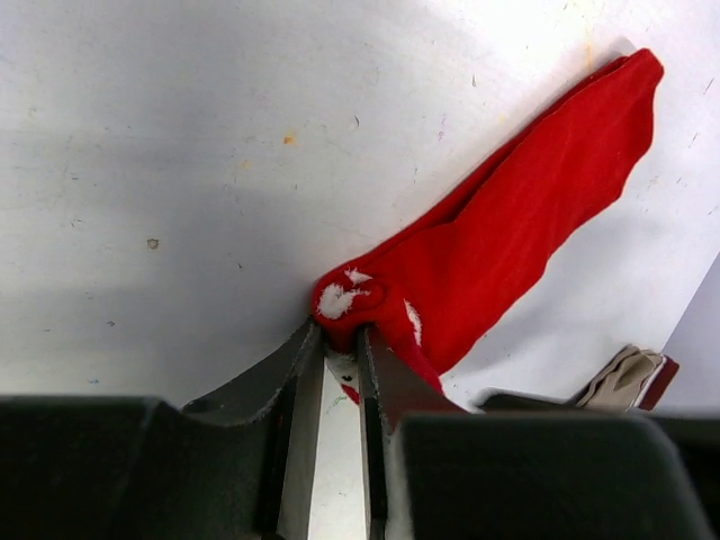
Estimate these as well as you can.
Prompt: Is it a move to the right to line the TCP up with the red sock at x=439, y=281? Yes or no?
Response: Yes

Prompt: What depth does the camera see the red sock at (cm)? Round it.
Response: 17 cm

